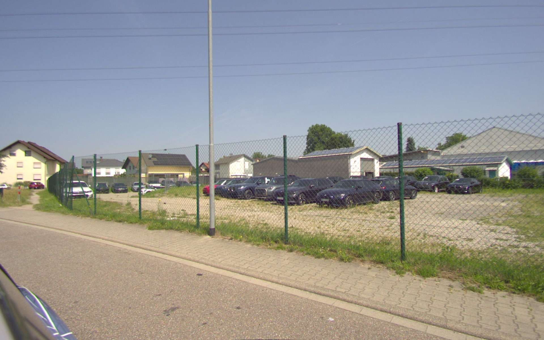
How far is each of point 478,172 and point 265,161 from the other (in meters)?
33.7

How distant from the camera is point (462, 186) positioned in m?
24.2

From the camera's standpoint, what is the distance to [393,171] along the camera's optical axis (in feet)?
196

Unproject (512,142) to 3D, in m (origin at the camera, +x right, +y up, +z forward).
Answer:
(48.08, 5.07, 55.46)

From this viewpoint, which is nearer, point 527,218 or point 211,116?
point 211,116

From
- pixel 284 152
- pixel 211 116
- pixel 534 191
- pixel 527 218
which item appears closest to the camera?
pixel 284 152

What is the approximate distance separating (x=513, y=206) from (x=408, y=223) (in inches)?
308

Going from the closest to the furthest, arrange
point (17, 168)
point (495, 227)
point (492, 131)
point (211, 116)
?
point (211, 116), point (495, 227), point (492, 131), point (17, 168)

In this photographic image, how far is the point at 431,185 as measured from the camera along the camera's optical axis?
85.3 ft

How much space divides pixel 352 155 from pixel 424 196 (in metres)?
17.8

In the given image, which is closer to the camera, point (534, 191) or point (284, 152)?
point (284, 152)

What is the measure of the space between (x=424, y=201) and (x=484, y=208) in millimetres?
4779

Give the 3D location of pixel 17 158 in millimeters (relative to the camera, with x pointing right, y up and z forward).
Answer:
(-58347, 2465, 65913)

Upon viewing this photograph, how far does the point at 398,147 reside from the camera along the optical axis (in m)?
4.20

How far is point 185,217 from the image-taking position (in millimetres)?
12356

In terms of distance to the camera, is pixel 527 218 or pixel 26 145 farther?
pixel 26 145

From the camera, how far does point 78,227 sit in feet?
26.1

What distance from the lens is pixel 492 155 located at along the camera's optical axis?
190 feet

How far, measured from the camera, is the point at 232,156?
76.1 m

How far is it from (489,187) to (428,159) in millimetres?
41518

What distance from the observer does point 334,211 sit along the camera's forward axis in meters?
13.9

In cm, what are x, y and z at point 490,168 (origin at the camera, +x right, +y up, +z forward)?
(3659, 14, 4649)

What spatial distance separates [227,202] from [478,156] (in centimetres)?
6219
